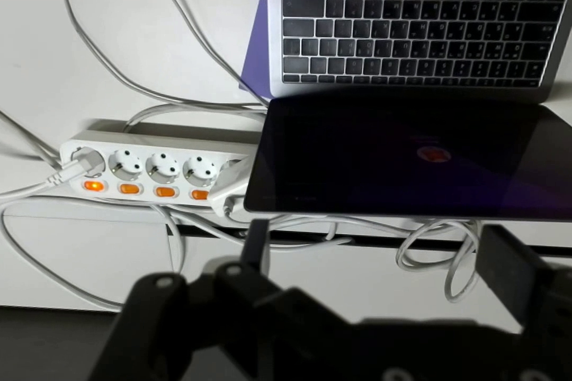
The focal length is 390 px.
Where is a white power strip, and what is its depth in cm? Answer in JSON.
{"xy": [163, 168], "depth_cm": 45.9}
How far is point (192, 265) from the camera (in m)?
0.569
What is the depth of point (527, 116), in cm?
40.4
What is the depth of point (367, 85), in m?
0.424
